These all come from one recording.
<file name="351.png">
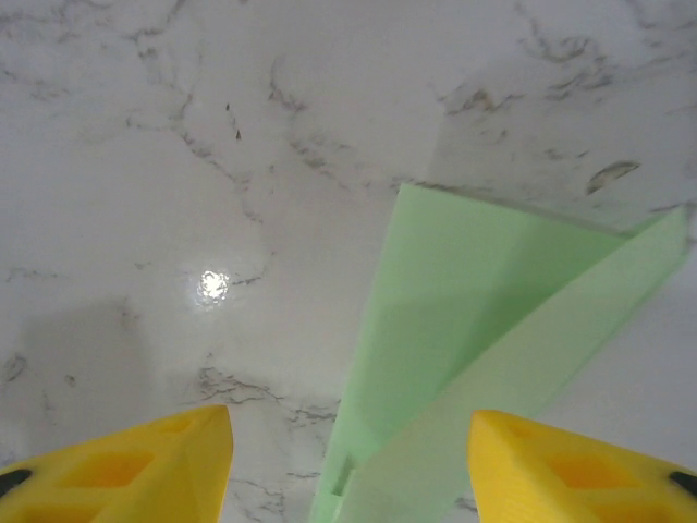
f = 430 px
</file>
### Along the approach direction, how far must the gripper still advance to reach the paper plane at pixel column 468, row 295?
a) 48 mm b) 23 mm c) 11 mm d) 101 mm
a

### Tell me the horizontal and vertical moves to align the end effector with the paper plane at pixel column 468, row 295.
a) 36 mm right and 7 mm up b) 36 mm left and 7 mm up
a

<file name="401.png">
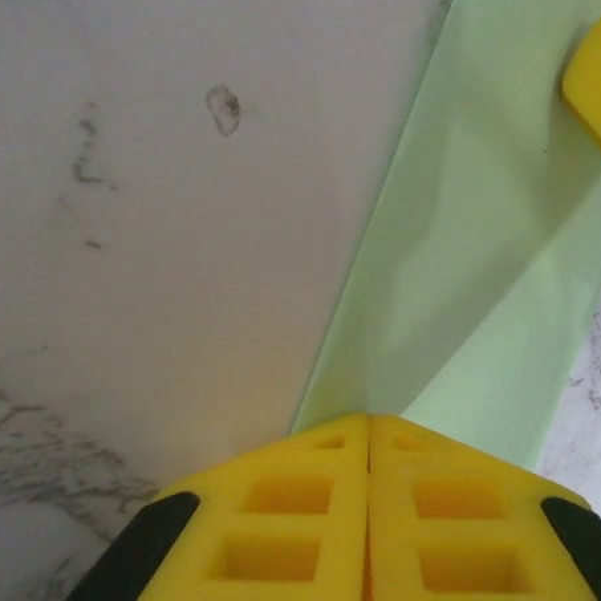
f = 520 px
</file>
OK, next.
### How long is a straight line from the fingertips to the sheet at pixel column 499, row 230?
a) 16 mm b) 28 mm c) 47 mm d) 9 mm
c

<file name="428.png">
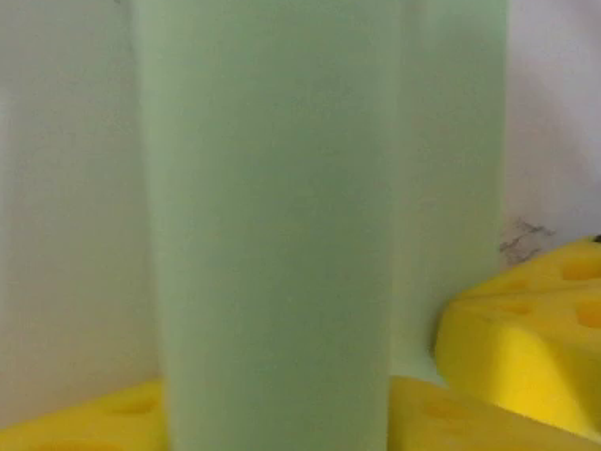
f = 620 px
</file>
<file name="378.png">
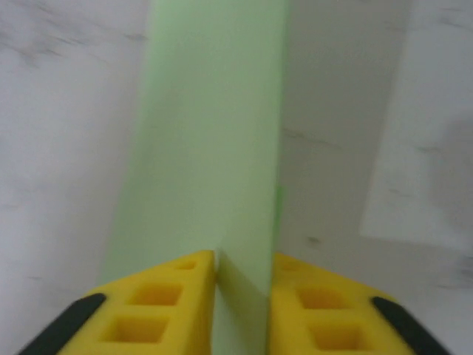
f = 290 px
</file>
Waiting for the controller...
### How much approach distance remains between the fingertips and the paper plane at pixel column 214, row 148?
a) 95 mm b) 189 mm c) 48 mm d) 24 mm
c

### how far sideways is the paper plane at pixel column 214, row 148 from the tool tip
11 mm left

